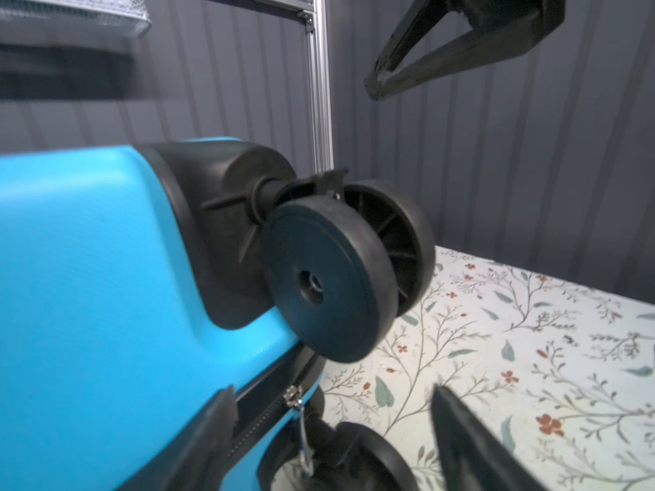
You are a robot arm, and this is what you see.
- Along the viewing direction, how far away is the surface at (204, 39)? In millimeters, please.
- approx. 512 millimetres
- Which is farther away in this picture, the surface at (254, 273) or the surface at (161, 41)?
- the surface at (161, 41)
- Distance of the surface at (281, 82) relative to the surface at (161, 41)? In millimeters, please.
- approx. 245 millimetres
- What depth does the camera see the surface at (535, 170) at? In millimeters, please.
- approx. 434 millimetres
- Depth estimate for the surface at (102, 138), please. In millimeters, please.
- approx. 451 millimetres
